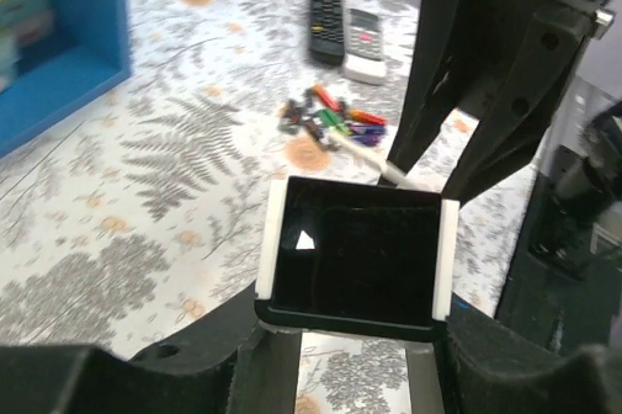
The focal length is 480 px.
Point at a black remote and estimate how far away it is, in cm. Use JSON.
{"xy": [325, 44], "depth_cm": 57.0}
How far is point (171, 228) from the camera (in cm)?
40.0
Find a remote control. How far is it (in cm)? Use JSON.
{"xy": [363, 64], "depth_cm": 58.5}
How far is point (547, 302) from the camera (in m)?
0.482
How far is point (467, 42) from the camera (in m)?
0.248
